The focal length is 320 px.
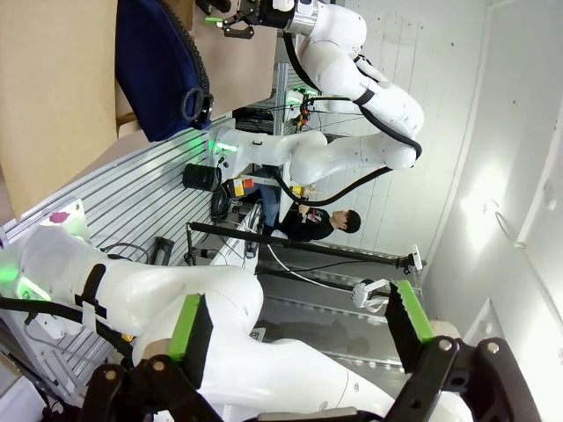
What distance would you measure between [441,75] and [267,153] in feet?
9.118

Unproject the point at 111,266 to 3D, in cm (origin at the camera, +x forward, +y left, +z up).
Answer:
(37.9, 22.8, -6.7)

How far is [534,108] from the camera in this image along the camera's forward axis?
1766mm

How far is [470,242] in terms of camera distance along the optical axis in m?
2.698

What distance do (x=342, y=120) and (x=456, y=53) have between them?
4.985 ft

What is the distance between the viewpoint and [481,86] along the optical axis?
2725 mm

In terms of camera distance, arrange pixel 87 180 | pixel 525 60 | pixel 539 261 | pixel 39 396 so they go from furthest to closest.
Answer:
1. pixel 525 60
2. pixel 539 261
3. pixel 39 396
4. pixel 87 180

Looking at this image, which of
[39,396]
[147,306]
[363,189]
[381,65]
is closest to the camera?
[147,306]

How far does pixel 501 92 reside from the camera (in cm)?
228.5

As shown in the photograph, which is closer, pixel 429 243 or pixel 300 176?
pixel 300 176

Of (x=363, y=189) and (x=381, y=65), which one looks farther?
(x=363, y=189)

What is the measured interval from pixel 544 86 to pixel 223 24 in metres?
2.341

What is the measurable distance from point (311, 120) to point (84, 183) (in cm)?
248.5

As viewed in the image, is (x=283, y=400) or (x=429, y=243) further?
(x=429, y=243)

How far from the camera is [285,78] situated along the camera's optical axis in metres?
1.938

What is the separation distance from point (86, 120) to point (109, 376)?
0.804 ft

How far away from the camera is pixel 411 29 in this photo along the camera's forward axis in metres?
2.755

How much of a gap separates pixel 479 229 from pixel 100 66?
303.9 cm

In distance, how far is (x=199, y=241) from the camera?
1.118 metres

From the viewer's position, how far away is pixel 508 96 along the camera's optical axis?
215.7cm

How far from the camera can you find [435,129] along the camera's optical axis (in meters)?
3.112

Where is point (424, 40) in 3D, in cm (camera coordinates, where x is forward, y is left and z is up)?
(276.5, -148.0, 184.1)

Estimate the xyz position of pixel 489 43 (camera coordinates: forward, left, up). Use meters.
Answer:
(2.480, -2.156, 1.808)
